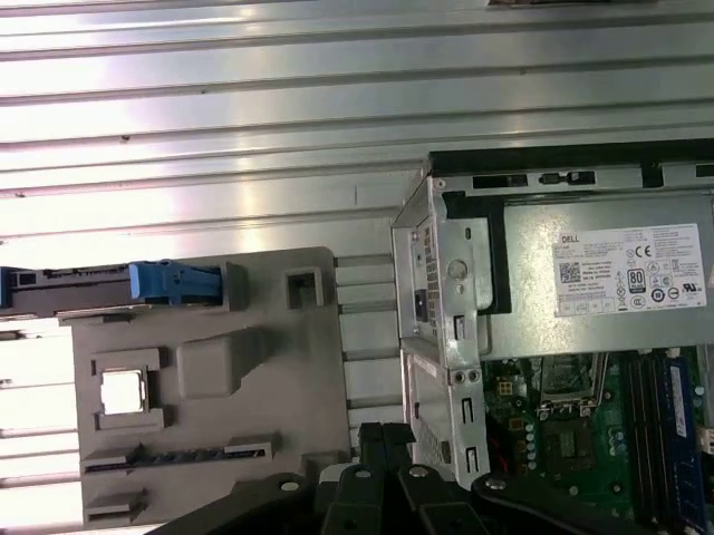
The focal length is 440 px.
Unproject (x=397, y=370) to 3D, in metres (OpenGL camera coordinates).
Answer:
(0.036, -0.082, -0.372)

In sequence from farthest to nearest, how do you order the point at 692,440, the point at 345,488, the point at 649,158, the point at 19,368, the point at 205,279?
1. the point at 19,368
2. the point at 692,440
3. the point at 205,279
4. the point at 649,158
5. the point at 345,488

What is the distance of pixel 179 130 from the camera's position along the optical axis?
38.1 centimetres

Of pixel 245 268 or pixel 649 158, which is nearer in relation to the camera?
pixel 649 158

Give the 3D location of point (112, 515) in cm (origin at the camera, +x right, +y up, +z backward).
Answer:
(-18.4, -18.5, -33.2)

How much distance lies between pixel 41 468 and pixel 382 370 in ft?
0.957

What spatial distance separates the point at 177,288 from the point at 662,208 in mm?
258

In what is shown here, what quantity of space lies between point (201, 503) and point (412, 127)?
0.361 metres

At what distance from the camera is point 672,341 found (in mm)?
220

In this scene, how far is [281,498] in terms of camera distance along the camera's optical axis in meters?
0.100

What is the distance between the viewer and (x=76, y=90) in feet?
1.248

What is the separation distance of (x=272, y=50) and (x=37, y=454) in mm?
395

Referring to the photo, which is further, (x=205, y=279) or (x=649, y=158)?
(x=205, y=279)

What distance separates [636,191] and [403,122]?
214 millimetres

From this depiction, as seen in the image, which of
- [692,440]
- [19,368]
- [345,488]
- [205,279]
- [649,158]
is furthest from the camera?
[19,368]

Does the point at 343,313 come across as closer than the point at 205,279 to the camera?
No

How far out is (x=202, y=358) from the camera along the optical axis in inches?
8.86

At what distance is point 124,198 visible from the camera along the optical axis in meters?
0.376

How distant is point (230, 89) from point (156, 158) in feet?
0.287

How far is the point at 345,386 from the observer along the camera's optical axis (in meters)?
0.366

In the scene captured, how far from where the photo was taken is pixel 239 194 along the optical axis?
1.242 feet

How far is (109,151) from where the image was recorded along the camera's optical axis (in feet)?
1.242

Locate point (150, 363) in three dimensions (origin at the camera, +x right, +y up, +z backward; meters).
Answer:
(-0.163, -0.073, -0.350)
